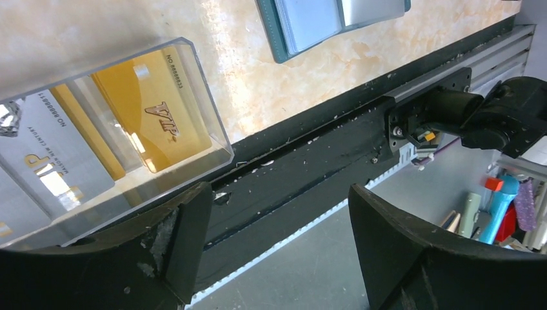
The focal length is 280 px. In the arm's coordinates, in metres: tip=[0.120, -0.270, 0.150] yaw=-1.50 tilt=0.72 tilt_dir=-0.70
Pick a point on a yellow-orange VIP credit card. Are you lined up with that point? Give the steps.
Yellow-orange VIP credit card: at (143, 85)
Spot straight below the gripper: (209, 136)
Error right in the image ≈ -0.045 m
Error up in the image ≈ 0.045 m
Image right, in the arm's axes = (cos(yaw), sin(yaw)) = (cos(-1.50), sin(-1.50)) = (0.071, -0.997)
Image up, in the arm's axes = (-sin(yaw), cos(yaw)) = (0.997, 0.071)
Move = error right × image right + error up × image up = -0.045 × (0.071, -0.997) + 0.045 × (0.997, 0.071) = (0.042, 0.048) m
Target = tip + move = (0.120, -0.270) + (0.042, 0.048) = (0.162, -0.222) m
Distance to move = √(0.042² + 0.048²) = 0.064 m
Lined up (within 0.02 m)? 0.064 ≥ 0.02, so no
